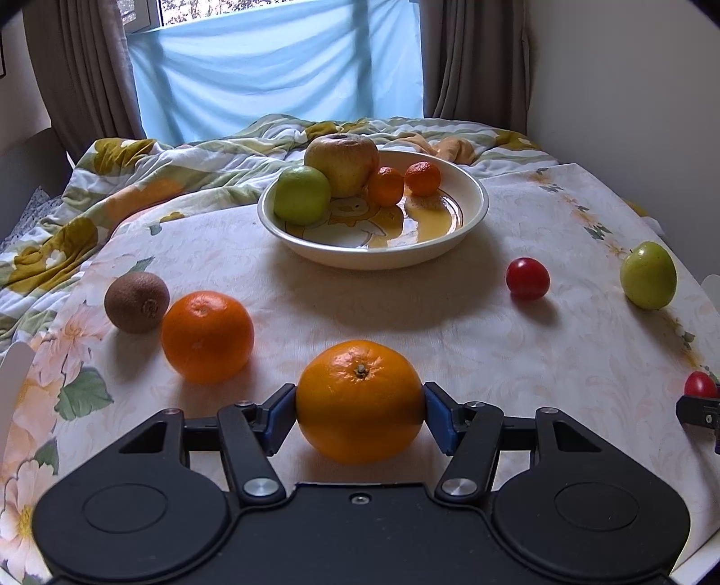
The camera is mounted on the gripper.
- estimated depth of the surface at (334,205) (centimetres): 31.1
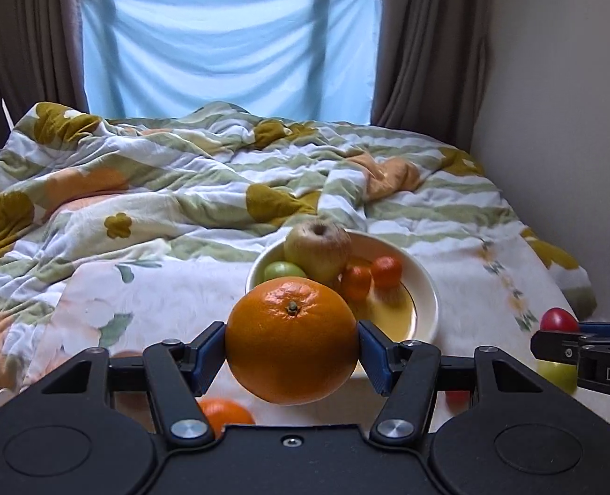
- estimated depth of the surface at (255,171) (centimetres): 96.8
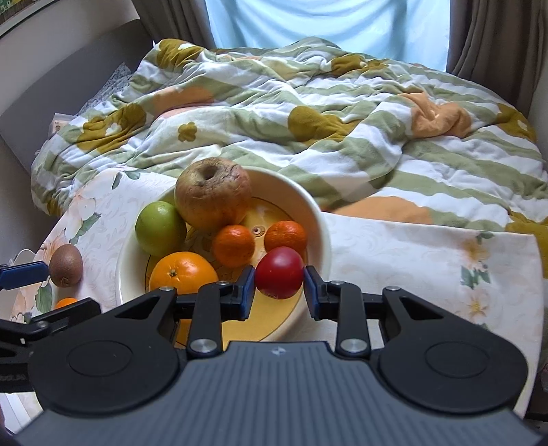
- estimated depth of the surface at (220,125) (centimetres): 65.5
